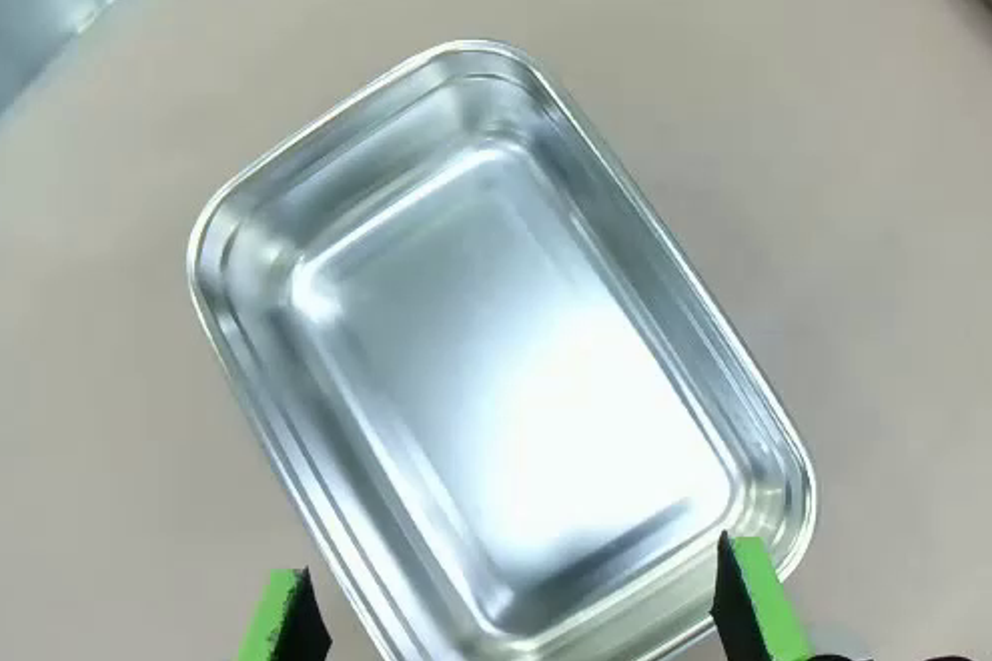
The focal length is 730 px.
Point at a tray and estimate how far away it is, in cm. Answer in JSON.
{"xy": [516, 419], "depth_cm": 24.7}
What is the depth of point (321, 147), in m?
0.219
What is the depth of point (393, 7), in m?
0.276
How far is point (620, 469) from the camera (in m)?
0.240
